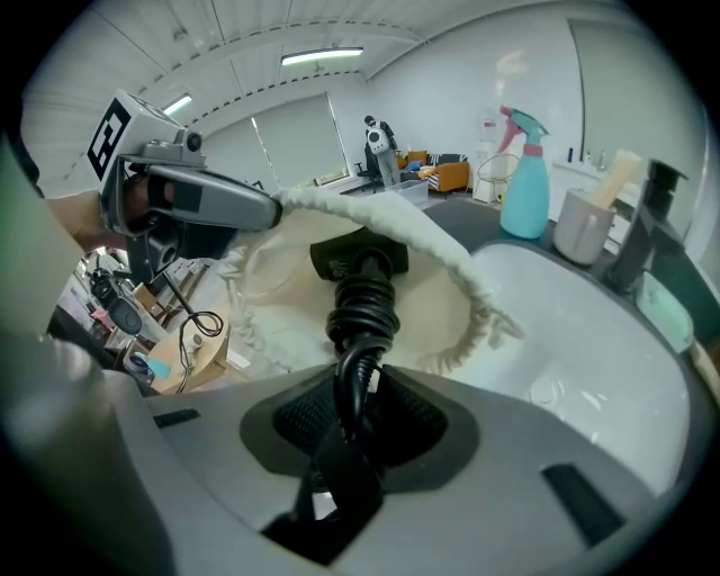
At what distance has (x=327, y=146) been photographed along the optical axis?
326.8 cm

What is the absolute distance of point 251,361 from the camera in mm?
1056

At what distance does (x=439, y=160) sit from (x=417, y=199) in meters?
1.044

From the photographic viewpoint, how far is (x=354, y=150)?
3.434 meters

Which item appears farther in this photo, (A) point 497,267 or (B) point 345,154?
(B) point 345,154

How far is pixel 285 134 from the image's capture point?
2.750 m

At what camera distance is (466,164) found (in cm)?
210.4

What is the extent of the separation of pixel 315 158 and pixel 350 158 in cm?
82.3

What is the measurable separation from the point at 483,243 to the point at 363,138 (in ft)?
15.039

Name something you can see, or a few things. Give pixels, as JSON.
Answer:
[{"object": "hair dryer", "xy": [351, 258]}, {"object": "black coiled cord", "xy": [363, 313]}]

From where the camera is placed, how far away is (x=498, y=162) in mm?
1603

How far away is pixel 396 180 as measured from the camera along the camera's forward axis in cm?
281.9

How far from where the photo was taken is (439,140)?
2265 millimetres

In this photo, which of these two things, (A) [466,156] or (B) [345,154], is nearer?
(A) [466,156]

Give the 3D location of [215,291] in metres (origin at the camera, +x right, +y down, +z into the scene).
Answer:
(-2.135, 0.117, 1.994)

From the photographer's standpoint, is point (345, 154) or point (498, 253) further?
point (345, 154)

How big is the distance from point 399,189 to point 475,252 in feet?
8.231

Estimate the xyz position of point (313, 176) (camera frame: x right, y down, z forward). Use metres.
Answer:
(-1.187, -2.543, 3.535)
